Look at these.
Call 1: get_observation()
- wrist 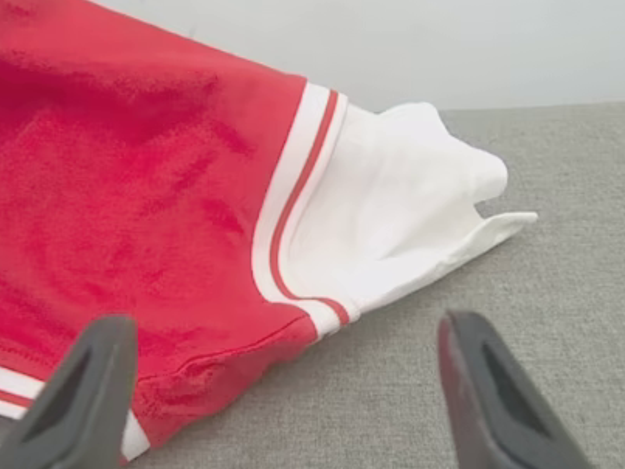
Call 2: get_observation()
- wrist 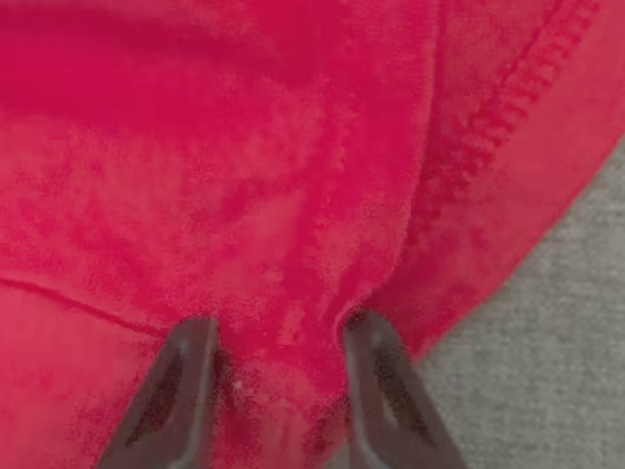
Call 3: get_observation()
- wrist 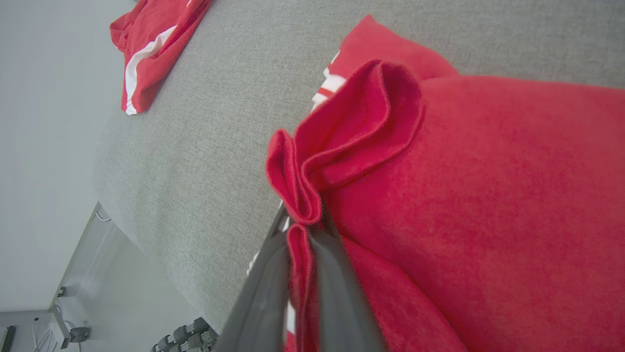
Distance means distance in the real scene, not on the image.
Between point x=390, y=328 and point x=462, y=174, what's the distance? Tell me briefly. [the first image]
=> About 0.068 m, straight-line.
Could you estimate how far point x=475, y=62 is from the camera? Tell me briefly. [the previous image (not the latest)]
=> Close to 0.105 m.
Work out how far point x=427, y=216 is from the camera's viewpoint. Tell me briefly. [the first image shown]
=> About 0.303 m from the camera.
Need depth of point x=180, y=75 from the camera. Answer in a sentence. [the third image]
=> The depth is 0.267 m.
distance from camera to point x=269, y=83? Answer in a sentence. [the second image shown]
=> It's about 0.106 m away.
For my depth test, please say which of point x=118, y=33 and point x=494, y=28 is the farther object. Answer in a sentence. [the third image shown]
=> Point x=118, y=33 is the farther one.
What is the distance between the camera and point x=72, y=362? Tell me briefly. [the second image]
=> Roughly 0.107 m.
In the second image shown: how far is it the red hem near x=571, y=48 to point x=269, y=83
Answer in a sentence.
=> The distance is about 0.040 m.
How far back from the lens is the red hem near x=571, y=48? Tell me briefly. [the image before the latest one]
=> Around 0.103 m.
